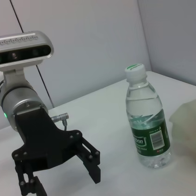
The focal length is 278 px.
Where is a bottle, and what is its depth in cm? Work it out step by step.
Position in the image: (147, 124)
Endpoints: (133, 64), (158, 167)
Span in pixels = sqrt((158 - 133)^2 + (167 - 64)^2) = 106 px
Physical span: about 18.2 cm
Distance = focal length * physical span / span in pixels = 278 * 18.2 / 106 = 47.7 cm
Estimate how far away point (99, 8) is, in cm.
84.7
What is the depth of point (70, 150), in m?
0.405
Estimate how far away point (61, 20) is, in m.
0.821
